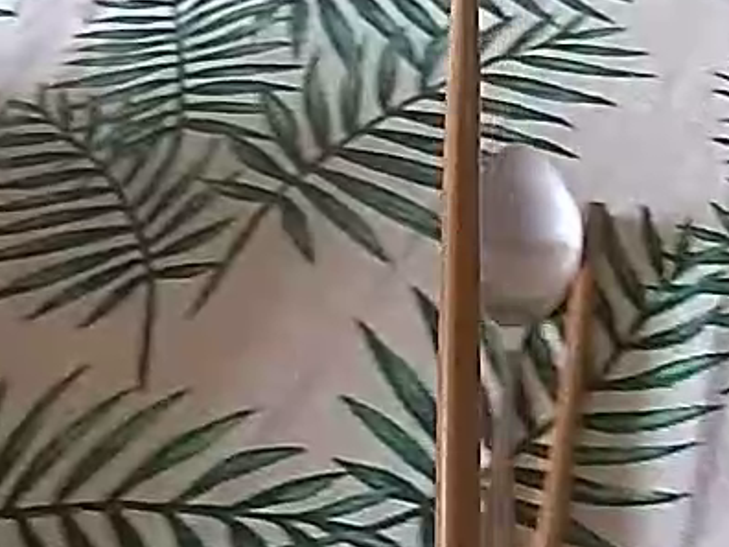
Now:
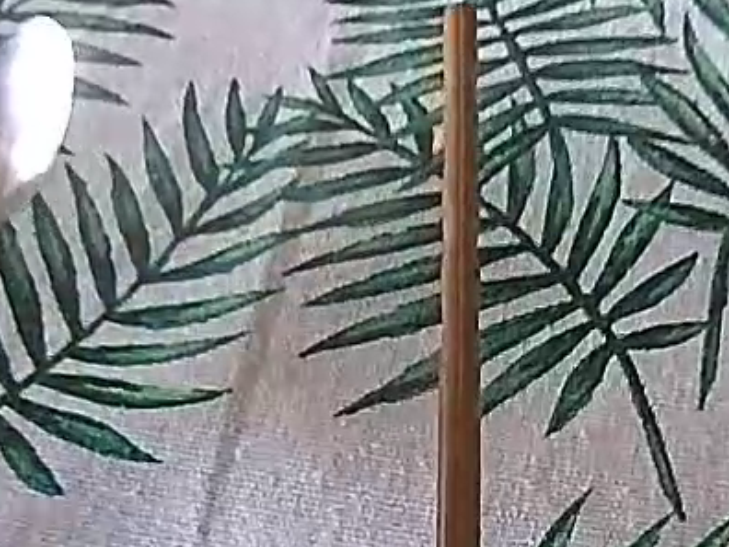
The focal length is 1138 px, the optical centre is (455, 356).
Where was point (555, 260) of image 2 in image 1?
out of view
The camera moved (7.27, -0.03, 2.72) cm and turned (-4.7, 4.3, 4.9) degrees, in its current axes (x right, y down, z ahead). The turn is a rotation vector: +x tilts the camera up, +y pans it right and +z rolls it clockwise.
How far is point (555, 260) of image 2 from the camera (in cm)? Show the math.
In image 1: out of view, so can't triangulate
Depth by eye: about 21.8 cm
